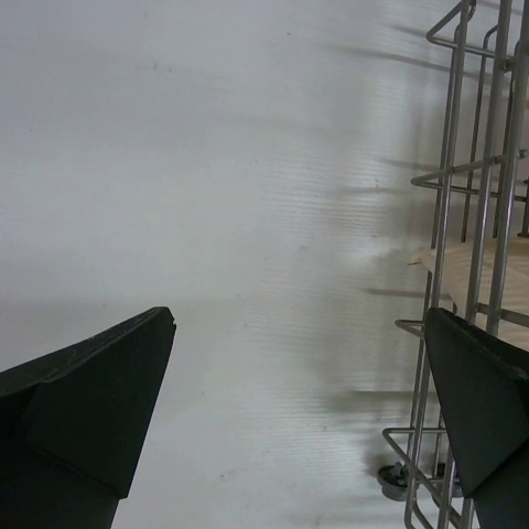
Quick check: fingertips to the dish rack at 522,60, along the approach axis, how far?
a: 3 in
b: 8 in
c: 2 in
d: 5 in
d
Give the horizontal offset in the image from the fingertips to the dish rack at 522,60.
a: 4 in to the left
b: 4 in to the right
b
